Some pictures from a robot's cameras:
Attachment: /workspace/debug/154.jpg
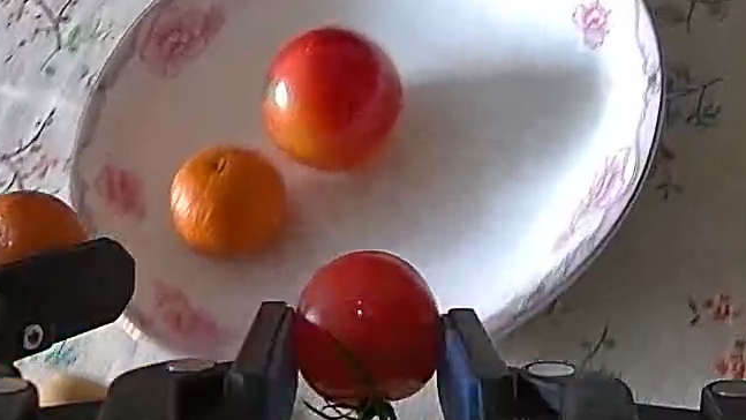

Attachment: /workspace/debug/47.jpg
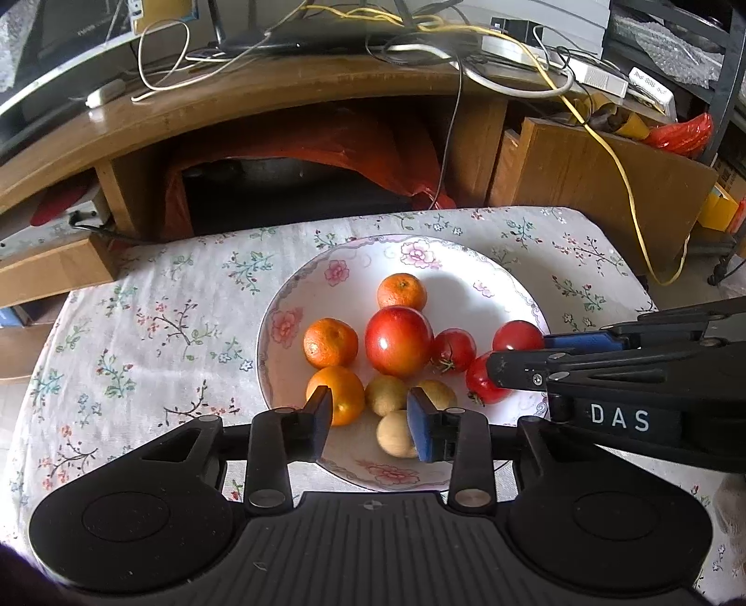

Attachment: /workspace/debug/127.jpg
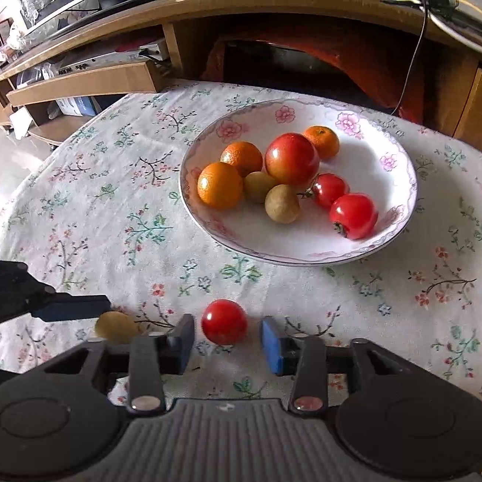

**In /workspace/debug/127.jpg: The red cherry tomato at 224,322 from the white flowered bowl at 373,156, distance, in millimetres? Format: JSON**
{"value_mm": 187}

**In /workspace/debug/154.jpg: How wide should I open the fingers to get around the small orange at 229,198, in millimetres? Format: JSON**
{"value_mm": 36}

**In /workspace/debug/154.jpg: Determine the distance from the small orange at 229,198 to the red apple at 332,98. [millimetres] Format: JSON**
{"value_mm": 41}

